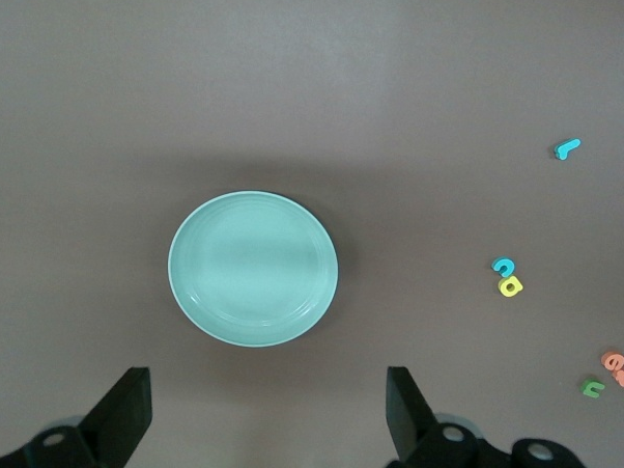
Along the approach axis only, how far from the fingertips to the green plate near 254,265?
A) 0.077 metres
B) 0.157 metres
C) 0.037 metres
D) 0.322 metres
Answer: D)
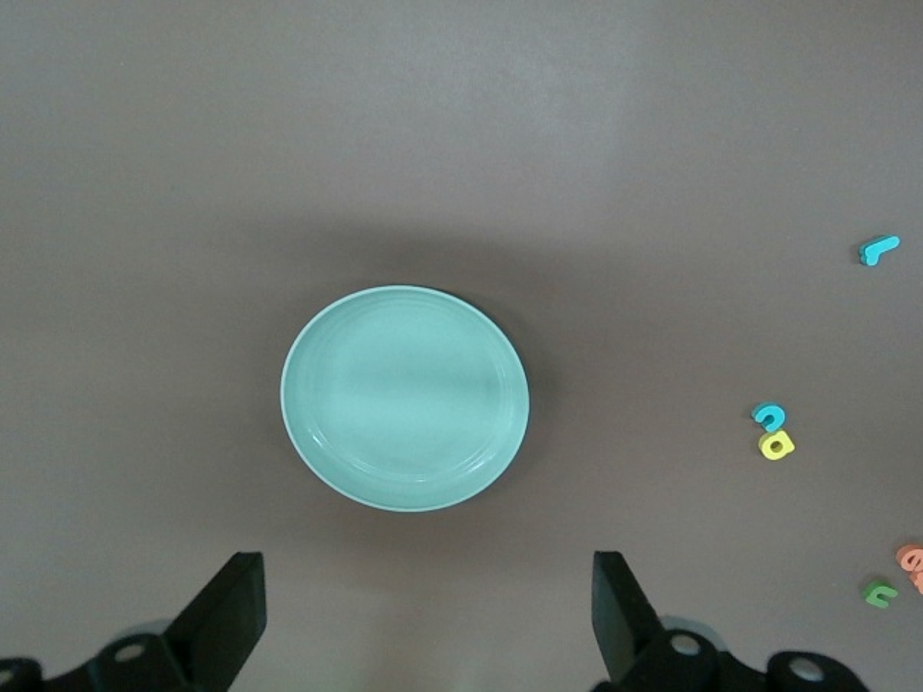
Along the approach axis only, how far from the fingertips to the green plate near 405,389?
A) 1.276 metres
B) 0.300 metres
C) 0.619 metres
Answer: B)
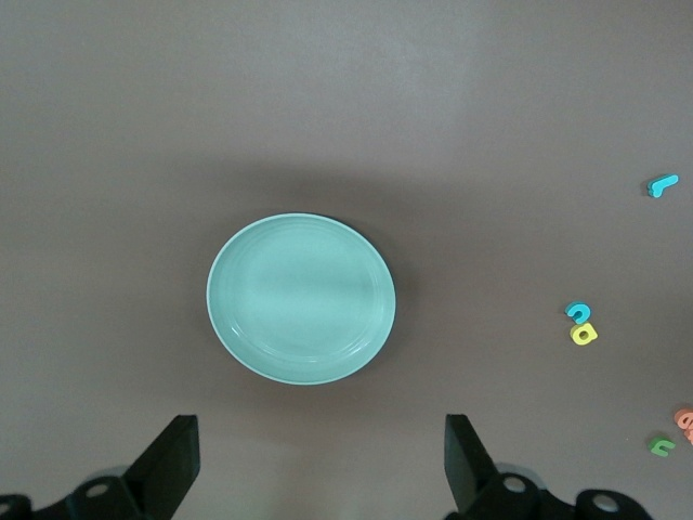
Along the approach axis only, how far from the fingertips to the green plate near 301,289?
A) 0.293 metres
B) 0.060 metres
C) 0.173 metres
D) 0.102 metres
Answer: A)
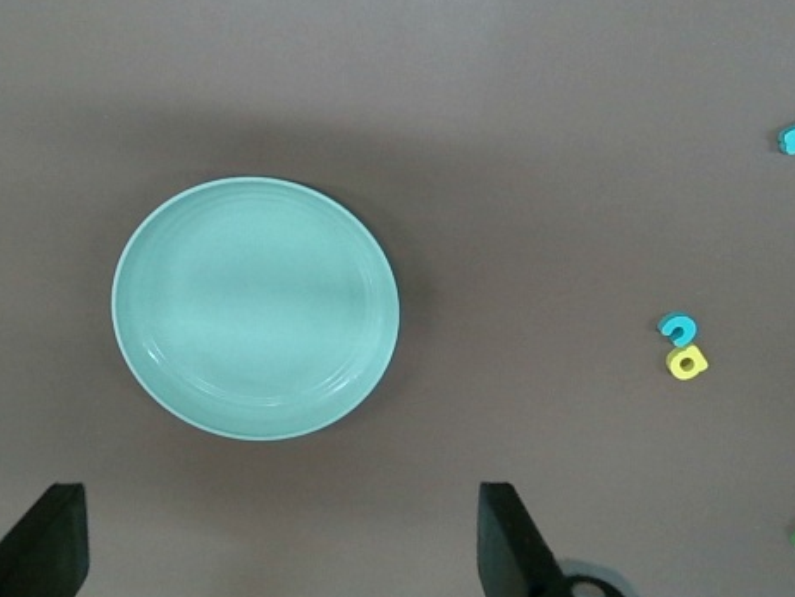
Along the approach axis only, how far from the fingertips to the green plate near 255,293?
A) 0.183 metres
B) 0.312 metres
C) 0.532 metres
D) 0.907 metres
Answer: B)
